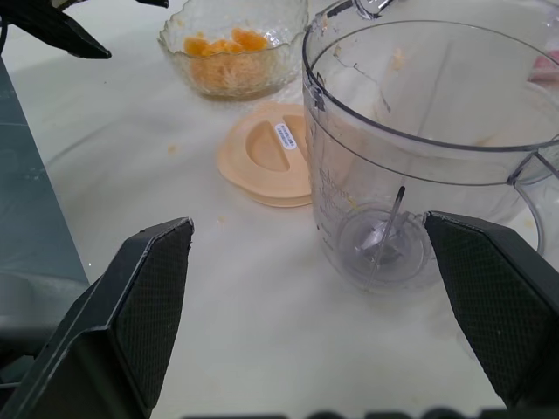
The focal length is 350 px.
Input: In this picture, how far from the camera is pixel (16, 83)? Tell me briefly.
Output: Roughly 17.9in from the viewpoint.
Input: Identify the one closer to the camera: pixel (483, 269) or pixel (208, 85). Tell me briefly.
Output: Pixel (483, 269), it seems.
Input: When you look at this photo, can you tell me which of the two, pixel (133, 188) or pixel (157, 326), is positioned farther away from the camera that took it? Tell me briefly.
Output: Pixel (133, 188).
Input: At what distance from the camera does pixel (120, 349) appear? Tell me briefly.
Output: Pixel (120, 349) sits about 2.3in away.
